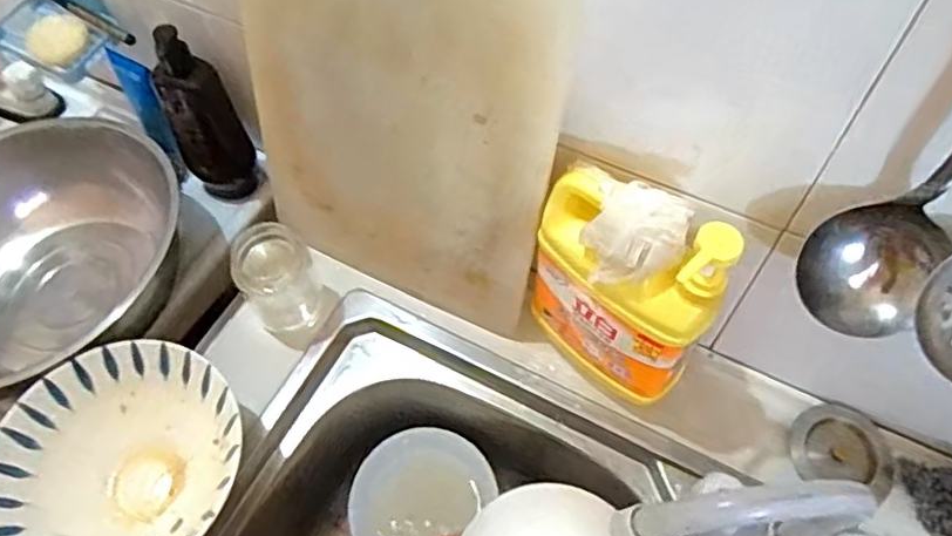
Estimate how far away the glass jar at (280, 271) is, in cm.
66.9
